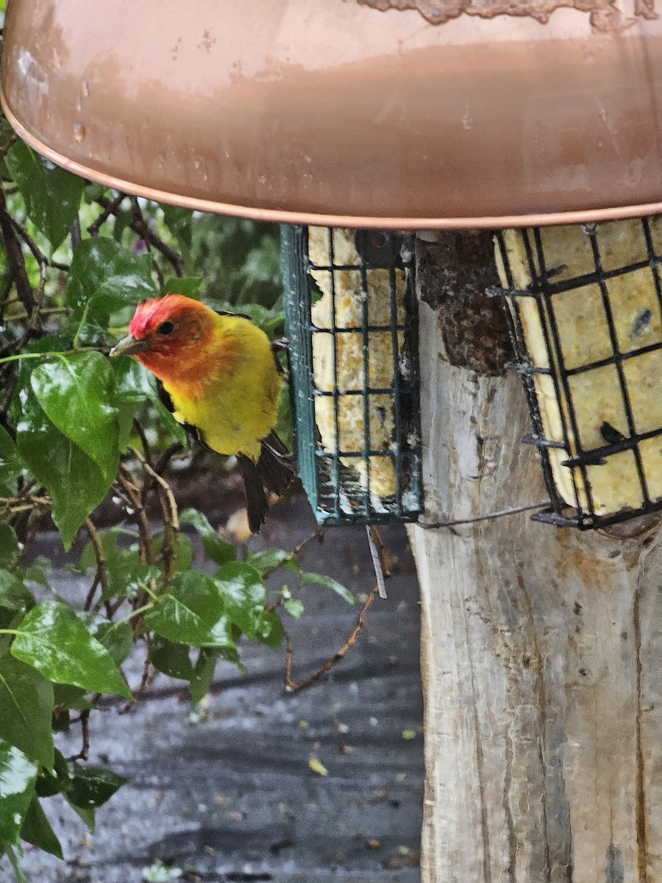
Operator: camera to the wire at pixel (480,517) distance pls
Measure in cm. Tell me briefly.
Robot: Along the camera's viewing axis, the wire at pixel (480,517) is 64.5 cm out.
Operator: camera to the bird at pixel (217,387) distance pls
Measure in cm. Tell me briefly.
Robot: Along the camera's viewing axis, the bird at pixel (217,387) is 78.1 cm out.
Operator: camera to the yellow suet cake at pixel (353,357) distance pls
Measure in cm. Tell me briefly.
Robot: Along the camera's viewing axis, the yellow suet cake at pixel (353,357) is 66.8 cm out.
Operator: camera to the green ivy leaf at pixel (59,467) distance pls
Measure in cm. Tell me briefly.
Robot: Along the camera's viewing axis, the green ivy leaf at pixel (59,467) is 61.7 cm out.
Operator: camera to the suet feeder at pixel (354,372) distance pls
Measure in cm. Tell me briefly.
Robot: Along the camera's viewing axis, the suet feeder at pixel (354,372) is 66.8 cm out.
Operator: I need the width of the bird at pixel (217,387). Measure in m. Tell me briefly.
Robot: A grasp on the bird at pixel (217,387) requires a jaw opening of about 0.060 m.
